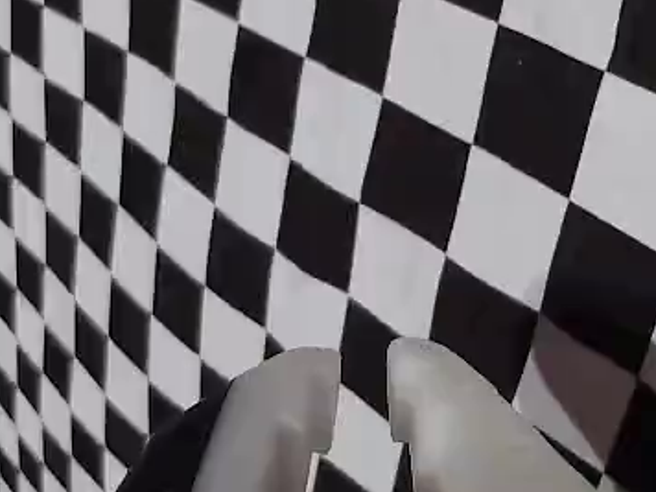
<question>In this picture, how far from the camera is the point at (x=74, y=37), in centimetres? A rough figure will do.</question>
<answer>24 cm.</answer>
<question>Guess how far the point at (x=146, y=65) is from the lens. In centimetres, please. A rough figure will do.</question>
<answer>22 cm.</answer>
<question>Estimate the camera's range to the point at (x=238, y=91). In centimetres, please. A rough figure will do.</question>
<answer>20 cm.</answer>
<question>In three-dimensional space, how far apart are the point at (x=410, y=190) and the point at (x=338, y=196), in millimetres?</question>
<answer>18 mm.</answer>
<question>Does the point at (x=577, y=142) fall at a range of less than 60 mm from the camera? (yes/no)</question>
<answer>No.</answer>
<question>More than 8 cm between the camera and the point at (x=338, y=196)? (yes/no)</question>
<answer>Yes.</answer>
